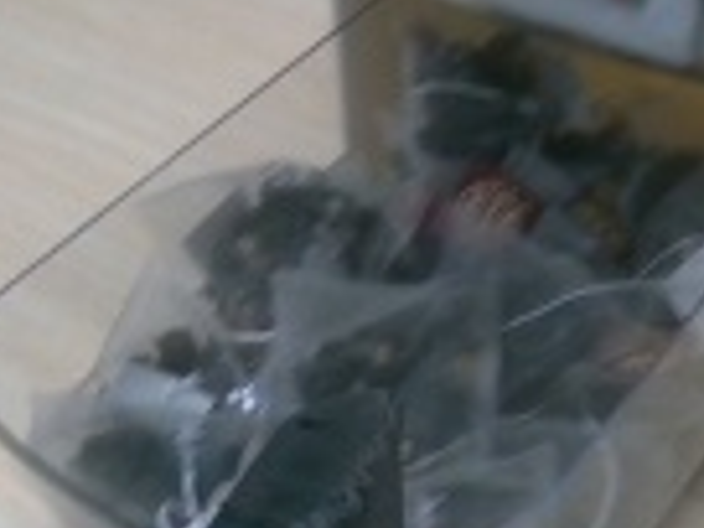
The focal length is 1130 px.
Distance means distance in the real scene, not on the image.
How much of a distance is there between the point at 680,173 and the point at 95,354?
13.3 cm

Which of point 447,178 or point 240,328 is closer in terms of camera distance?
point 240,328

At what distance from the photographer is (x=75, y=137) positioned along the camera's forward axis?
0.417 meters

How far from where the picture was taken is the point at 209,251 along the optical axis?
9.64 inches

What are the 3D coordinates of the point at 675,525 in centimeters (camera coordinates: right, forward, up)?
(7.6, 25.4, -6.2)

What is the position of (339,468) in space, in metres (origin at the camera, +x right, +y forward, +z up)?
(-0.001, 0.087, -0.016)

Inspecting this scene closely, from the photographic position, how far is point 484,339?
0.228m

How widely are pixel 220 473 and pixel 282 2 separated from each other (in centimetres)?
31.9

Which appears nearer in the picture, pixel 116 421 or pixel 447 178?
pixel 116 421

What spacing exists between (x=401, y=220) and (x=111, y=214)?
0.195 ft

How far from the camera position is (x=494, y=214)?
25.2 centimetres

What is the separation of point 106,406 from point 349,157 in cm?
8.0

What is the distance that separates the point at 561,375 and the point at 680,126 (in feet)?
0.230

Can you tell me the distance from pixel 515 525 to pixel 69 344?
10.9 cm

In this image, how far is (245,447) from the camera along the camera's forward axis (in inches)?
8.88

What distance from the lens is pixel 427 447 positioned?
20.8 centimetres

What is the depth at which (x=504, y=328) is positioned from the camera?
0.234m

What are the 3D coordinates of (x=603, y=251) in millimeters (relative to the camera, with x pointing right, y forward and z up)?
(56, 247, 3)

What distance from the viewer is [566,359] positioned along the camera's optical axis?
0.228 m

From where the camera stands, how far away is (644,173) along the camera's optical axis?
0.259 meters
